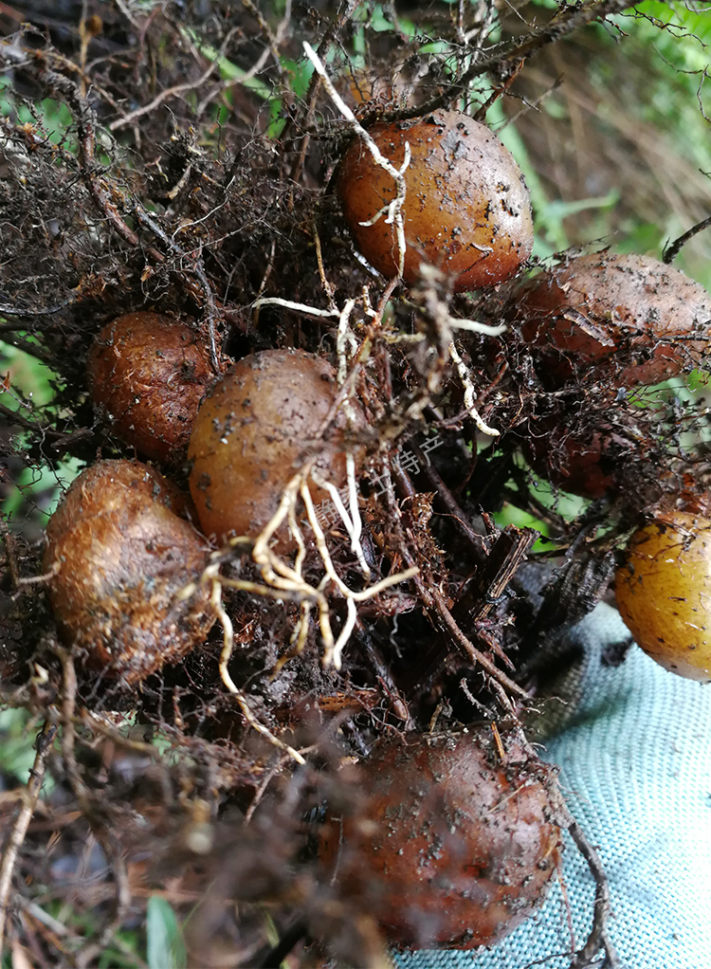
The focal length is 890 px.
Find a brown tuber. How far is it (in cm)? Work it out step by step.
Location: (447, 839)
Edge pixels: (343, 891), (546, 789)
Apparent size = √((546 − 343)² + (891 − 789)²) = 227 px
Physical size ≈ 2.6 cm
Depth = focal length × physical size / apparent size = 890 × 2.6 / 227 = 10.2 cm
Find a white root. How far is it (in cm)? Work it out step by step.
Location: (376, 157)
Edge pixels: (305, 41), (402, 273)
Apparent size = √((402 − 305)² + (273 − 41)²) = 251 px
Physical size ≈ 2.8 cm
Depth = focal length × physical size / apparent size = 890 × 2.8 / 251 = 9.9 cm
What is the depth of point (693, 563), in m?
0.115
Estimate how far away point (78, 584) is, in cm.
9.4
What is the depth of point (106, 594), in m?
0.094
